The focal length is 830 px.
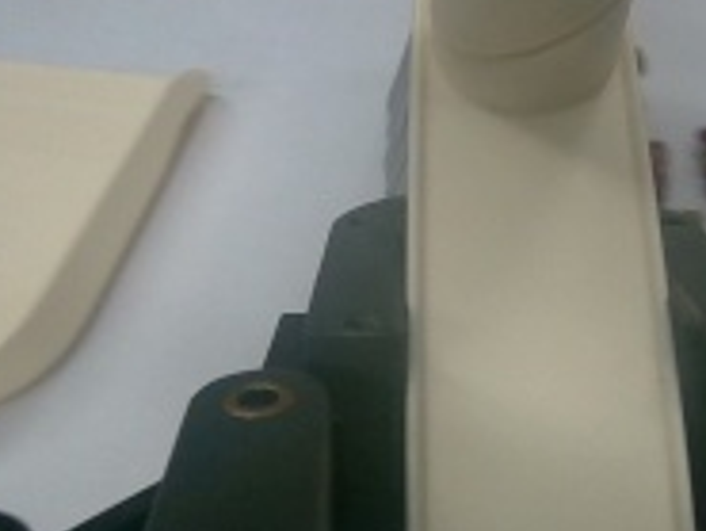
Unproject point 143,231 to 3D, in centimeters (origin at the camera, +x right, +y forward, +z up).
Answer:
(-5.1, 21.3, 0.8)

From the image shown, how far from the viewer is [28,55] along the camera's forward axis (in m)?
0.265

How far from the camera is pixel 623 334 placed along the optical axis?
8.1 cm

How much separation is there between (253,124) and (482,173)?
135 mm

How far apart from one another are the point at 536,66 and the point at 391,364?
0.036 m

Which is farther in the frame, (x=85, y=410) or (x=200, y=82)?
(x=200, y=82)

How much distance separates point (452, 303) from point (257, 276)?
11.3cm

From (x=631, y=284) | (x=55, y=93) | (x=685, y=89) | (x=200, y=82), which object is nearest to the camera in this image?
(x=631, y=284)

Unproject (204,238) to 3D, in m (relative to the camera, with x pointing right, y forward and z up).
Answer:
(-0.035, 0.205, 0.006)

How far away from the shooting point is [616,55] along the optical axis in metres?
0.093

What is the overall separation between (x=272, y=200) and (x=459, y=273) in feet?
0.400

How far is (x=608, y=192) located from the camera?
89 mm

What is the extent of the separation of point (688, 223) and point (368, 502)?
0.051 metres

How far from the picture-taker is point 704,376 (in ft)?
0.249

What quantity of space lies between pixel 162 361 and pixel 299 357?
113 millimetres

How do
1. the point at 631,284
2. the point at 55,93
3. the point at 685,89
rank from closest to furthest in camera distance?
the point at 631,284, the point at 685,89, the point at 55,93

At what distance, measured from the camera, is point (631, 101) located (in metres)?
0.094

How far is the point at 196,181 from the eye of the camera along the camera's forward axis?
21.5 centimetres

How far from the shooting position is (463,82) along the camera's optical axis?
95 millimetres

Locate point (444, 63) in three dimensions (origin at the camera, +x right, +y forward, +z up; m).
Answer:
(0.011, 0.096, 0.024)

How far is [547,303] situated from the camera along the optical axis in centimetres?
8.3

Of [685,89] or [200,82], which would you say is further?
[200,82]
